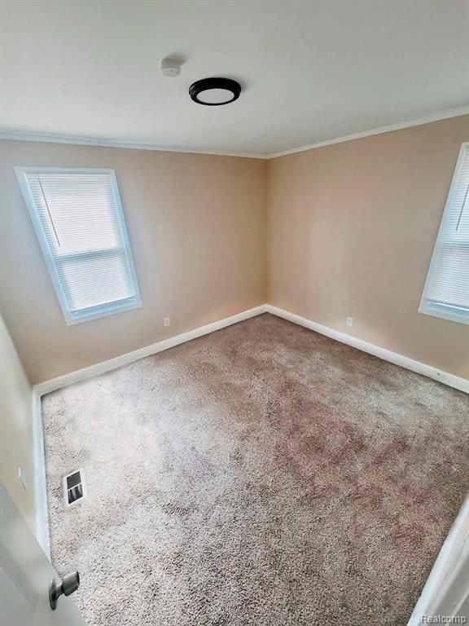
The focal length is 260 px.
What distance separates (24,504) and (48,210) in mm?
2139

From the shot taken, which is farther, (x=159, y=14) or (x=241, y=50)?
(x=241, y=50)

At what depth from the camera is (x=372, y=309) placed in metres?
2.85

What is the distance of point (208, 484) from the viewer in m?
1.67

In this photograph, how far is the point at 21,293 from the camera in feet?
7.38

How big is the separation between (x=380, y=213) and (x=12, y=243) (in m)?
3.30

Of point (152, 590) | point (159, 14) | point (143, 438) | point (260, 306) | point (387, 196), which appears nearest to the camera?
point (159, 14)

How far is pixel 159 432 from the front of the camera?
81.2 inches

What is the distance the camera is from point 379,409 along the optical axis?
218 centimetres

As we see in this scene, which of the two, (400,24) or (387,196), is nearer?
(400,24)

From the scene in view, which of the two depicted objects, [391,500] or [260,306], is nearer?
[391,500]

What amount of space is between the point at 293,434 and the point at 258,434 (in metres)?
0.27

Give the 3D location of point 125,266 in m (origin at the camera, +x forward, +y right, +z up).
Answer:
(2.78, -1.17, 0.50)

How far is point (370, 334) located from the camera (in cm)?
294

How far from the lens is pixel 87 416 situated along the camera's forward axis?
7.38 ft

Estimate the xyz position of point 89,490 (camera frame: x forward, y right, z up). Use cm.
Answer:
(167, -93, -114)

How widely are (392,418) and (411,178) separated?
204 cm

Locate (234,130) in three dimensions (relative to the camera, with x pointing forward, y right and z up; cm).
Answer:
(217, 0, 153)

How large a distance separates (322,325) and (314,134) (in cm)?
213

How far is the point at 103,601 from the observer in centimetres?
118

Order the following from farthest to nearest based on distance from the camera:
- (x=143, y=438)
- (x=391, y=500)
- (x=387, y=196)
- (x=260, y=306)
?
(x=260, y=306) > (x=387, y=196) > (x=143, y=438) > (x=391, y=500)

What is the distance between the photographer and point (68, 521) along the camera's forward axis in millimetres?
1508

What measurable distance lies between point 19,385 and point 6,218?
1329 millimetres
